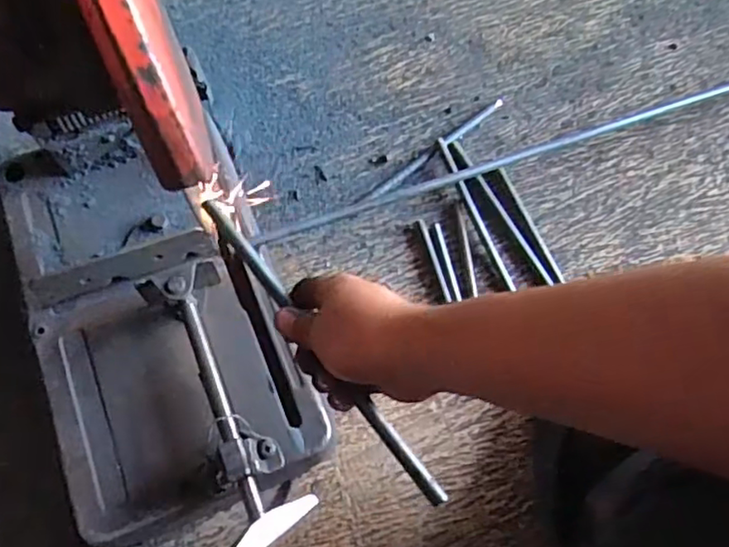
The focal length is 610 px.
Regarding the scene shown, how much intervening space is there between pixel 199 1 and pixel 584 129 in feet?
1.888

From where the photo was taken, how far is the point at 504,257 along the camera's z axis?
0.751 meters

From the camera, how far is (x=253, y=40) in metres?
0.861

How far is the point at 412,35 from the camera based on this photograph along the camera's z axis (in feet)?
2.876

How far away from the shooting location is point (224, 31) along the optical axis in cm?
86.5

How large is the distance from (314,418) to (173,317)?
0.182 m

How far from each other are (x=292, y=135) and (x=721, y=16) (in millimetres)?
675

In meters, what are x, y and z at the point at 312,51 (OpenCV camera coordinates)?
(-0.073, -0.313, 0.859)

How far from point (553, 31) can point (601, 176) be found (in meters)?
0.244

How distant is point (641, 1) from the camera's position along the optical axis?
0.916 m

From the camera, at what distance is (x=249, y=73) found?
2.753 ft

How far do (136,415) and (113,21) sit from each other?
428 millimetres

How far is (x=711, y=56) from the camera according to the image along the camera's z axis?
880 millimetres

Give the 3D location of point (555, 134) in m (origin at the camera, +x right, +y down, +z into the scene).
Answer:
(0.259, -0.188, 0.824)

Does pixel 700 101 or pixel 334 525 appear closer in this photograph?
pixel 334 525

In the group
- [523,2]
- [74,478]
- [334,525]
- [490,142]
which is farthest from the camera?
[523,2]

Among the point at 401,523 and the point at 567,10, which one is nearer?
the point at 401,523

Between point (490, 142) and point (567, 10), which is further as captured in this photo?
point (567, 10)

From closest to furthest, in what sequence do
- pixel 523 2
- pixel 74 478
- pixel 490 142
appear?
pixel 74 478, pixel 490 142, pixel 523 2

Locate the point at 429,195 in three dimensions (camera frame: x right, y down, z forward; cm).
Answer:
(8.3, -10.0, 77.8)

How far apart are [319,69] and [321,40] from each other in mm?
51

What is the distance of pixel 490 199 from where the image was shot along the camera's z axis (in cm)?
77.1

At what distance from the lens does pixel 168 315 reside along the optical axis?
63.9 centimetres
